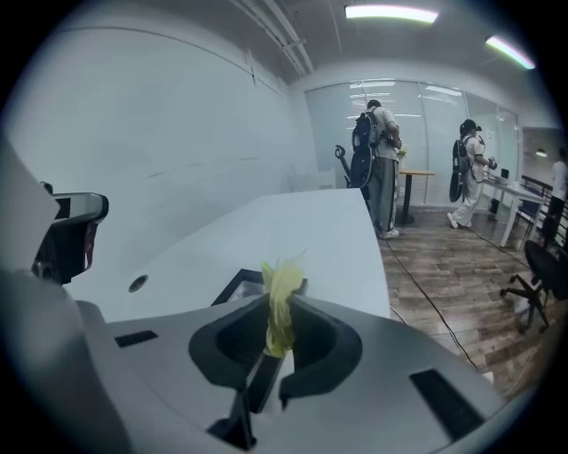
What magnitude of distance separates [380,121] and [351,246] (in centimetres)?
145.8

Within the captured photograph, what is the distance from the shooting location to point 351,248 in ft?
0.747

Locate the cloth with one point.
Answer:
(280, 305)

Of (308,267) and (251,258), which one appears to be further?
(251,258)

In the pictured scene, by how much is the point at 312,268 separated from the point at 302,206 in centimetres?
33.3

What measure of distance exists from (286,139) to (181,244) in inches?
73.97

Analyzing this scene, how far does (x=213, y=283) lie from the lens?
210 mm

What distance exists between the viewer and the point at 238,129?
0.940 meters

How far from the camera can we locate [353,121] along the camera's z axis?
1730mm

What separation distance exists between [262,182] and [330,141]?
1646mm

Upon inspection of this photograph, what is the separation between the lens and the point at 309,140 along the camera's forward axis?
210.0 cm

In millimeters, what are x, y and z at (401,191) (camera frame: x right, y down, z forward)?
(2116, -661, 1876)

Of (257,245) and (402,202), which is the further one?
(402,202)

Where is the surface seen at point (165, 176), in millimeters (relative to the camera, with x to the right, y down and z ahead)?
(-603, -270, 534)

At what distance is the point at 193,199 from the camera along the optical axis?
0.690 m

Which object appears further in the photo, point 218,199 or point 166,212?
point 218,199

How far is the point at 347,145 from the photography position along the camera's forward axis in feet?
6.359

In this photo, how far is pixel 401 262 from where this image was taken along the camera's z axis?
38.30 inches
